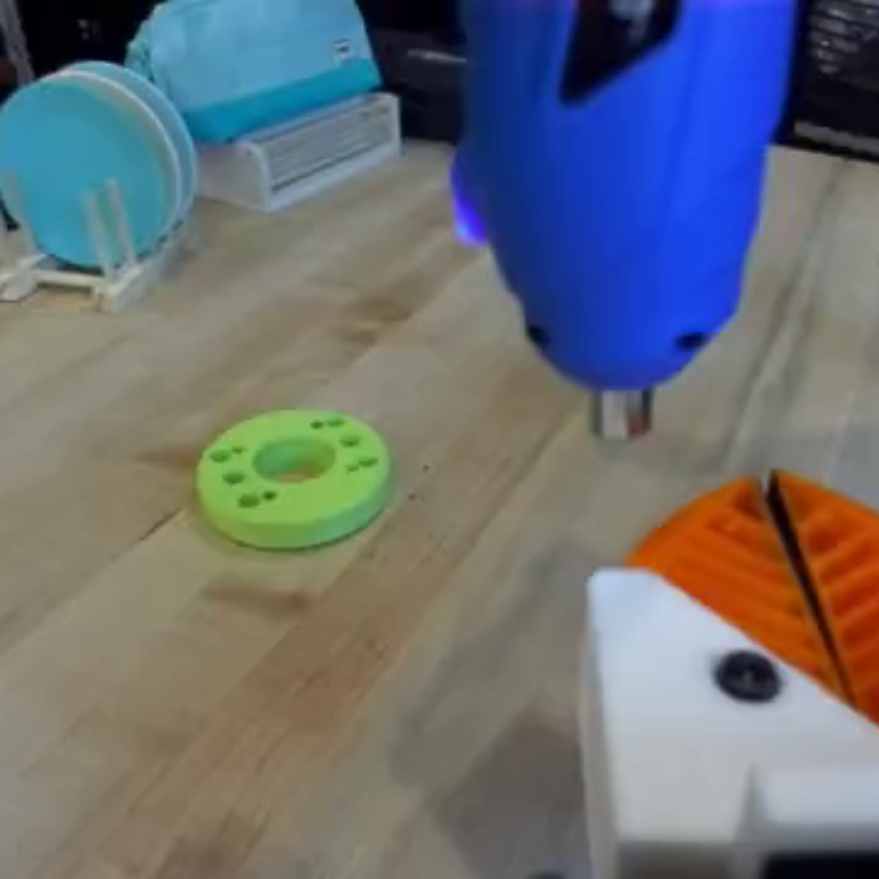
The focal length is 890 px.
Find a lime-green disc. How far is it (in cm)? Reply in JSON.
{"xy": [296, 467], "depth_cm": 44.3}
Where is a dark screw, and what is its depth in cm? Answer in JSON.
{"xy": [745, 670], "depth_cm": 11.9}
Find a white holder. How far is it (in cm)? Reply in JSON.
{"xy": [128, 277], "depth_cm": 57.4}
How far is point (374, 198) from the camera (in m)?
0.75
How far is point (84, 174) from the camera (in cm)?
57.2
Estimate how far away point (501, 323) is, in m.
0.59
